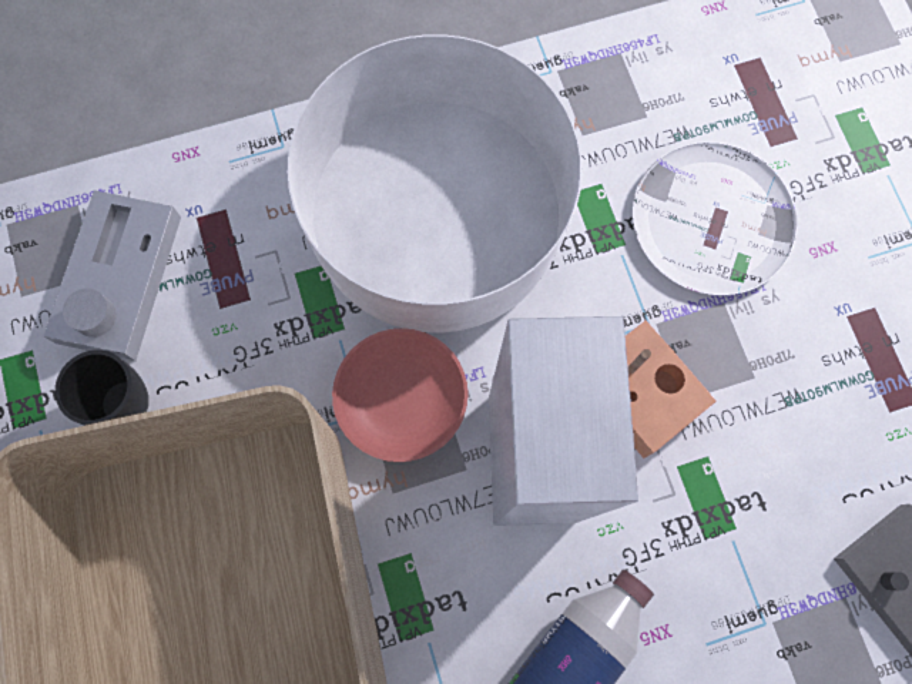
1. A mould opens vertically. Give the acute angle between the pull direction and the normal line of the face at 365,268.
0°.
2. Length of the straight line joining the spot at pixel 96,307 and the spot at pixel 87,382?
6 cm.
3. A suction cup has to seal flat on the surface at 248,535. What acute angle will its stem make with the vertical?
0°.
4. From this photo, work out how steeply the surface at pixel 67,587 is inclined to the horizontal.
90°.
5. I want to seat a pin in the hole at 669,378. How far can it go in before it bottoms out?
3 cm.
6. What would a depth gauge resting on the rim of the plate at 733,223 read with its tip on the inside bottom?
1 cm.
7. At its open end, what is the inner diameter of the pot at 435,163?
23 cm.
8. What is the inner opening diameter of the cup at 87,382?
5 cm.
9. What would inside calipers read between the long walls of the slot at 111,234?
2 cm.
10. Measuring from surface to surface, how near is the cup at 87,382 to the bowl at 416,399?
15 cm.
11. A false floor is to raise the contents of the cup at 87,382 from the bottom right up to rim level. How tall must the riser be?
7 cm.
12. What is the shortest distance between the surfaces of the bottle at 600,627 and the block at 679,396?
9 cm.
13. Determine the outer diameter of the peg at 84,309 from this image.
4 cm.
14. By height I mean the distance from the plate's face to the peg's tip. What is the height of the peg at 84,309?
2 cm.
